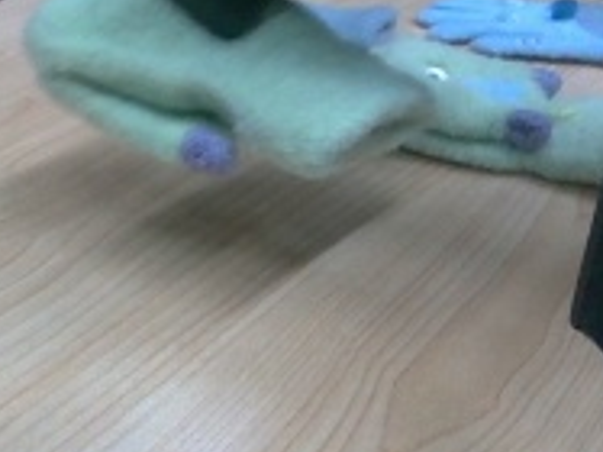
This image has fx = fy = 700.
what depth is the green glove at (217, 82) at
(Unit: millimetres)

The green glove at (217, 82) lies at roughly 189 mm from the camera.

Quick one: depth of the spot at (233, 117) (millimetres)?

The spot at (233, 117) has a depth from the camera of 191 mm.

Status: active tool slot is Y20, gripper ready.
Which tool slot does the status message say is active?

The active tool slot is Y20.

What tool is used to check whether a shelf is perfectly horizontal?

A spirit level

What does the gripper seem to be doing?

It seems to be picking up or moving a soft green knitted item above the table.

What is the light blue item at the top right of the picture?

A knitted glove

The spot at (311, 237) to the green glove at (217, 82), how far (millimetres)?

A string stretched from the spot at (311, 237) to the green glove at (217, 82) would measure 73 mm.

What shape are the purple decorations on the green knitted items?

They are round, like little balls.

